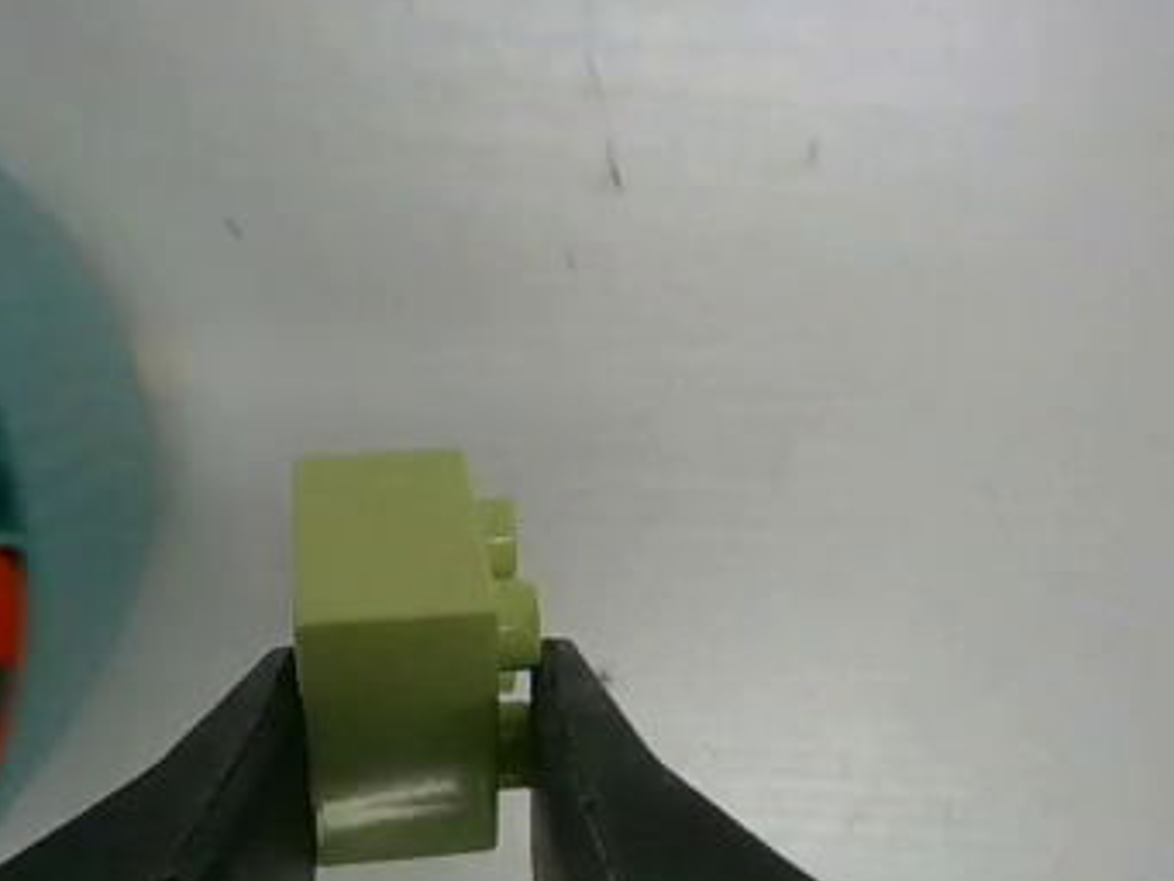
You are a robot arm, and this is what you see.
Prompt: What depth does the camera see the lime green lego at pixel 418,628 at in inches? Return JSON.
Response: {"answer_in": 5.4}

Prompt: what length is the lime green lego at pixel 418,628
Use inches. Return JSON.
Response: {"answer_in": 1.8}

Prompt: How much is the width of the lime green lego at pixel 418,628 in inches? Return JSON.
Response: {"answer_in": 1.0}

